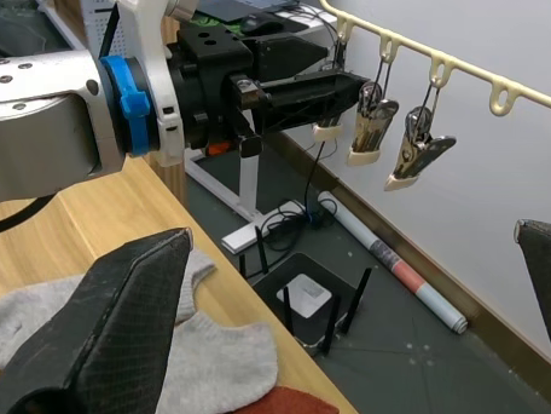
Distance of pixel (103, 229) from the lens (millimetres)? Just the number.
486
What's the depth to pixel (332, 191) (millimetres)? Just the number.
1528
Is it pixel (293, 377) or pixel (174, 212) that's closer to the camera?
pixel (293, 377)
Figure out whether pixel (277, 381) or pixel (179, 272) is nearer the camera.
pixel (179, 272)
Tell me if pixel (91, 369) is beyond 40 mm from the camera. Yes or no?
Yes
